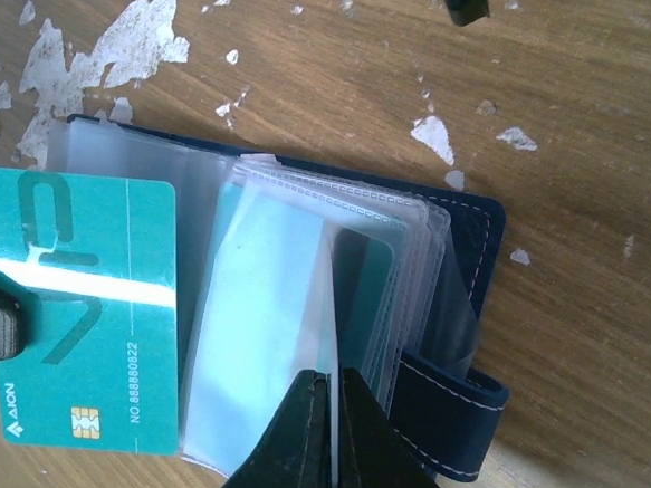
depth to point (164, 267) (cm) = 12
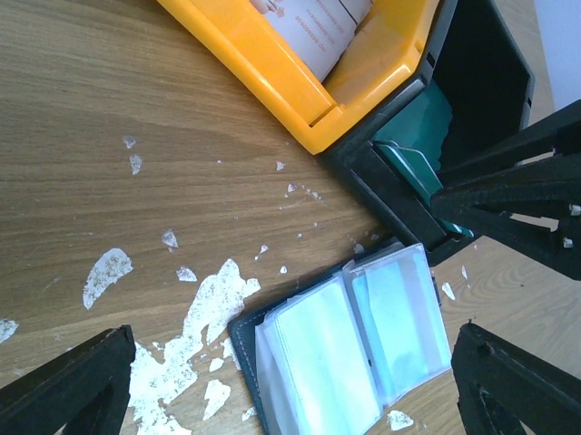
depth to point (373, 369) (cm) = 23
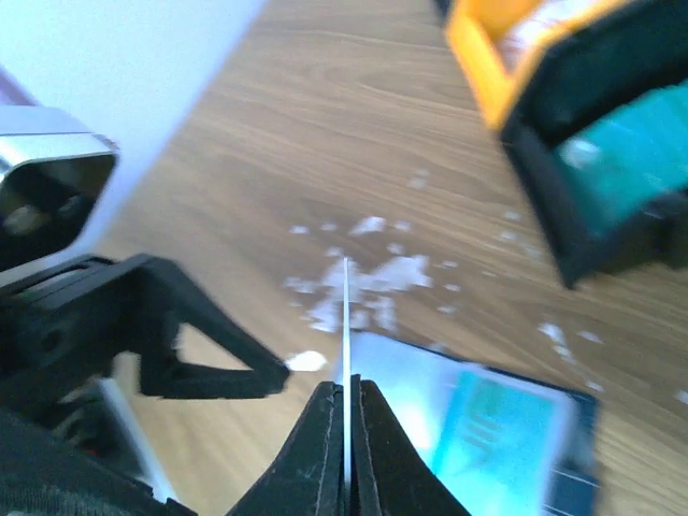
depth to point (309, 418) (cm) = 7
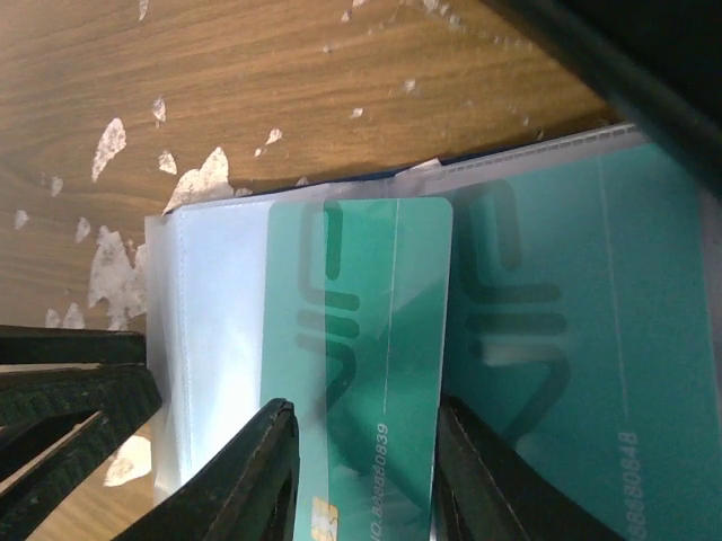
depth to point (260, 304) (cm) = 11
